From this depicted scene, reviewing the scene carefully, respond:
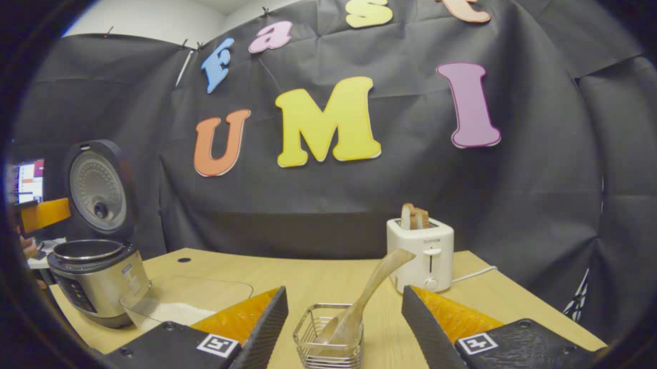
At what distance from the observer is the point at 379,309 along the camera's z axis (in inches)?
15.47

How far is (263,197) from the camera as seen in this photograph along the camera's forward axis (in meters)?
0.82

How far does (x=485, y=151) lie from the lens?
56.4 cm

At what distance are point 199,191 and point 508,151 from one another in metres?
1.19

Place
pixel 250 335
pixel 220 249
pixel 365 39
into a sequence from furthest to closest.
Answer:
pixel 220 249 > pixel 365 39 > pixel 250 335

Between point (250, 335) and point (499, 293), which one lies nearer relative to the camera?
point (250, 335)

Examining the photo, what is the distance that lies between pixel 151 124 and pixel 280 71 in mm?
826

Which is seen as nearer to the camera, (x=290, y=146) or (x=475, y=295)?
(x=475, y=295)

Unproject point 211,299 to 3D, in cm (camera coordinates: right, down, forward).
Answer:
(-29.5, 31.0, 45.6)

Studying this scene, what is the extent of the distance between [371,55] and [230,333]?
868 mm

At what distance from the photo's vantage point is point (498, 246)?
558 millimetres

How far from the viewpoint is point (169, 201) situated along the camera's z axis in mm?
1036

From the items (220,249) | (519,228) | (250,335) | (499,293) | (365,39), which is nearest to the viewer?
(250,335)

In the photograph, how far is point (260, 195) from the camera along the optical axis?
828 mm

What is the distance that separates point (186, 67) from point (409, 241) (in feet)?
5.24

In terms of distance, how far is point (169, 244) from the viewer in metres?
1.06

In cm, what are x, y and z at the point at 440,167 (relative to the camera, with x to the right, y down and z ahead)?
(31.9, -6.2, 62.1)

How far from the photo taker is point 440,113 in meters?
0.60

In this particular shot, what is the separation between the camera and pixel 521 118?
497mm

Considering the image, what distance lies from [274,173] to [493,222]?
0.74 metres

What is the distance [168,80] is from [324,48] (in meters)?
0.99

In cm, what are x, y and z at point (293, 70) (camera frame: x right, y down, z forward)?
(-13.9, -50.2, 80.8)

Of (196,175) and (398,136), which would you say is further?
(196,175)
